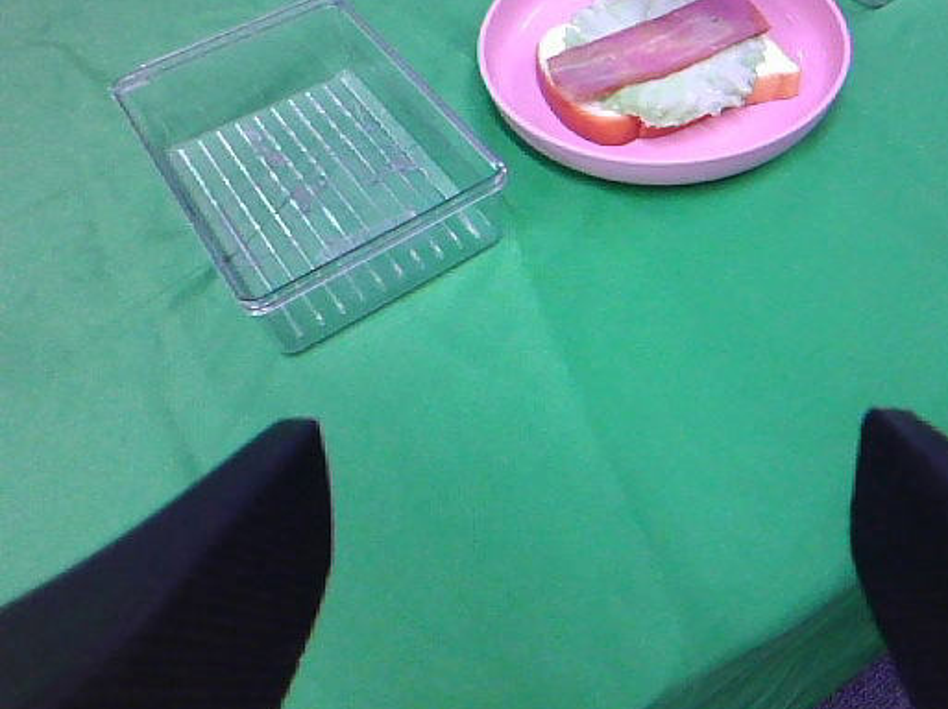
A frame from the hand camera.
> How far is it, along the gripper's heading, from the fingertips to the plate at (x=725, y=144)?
about 38.2 centimeters
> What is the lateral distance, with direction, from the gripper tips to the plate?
8.1 centimeters to the right
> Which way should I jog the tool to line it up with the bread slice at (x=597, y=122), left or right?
right
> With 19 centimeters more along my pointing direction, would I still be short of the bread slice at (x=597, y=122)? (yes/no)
yes
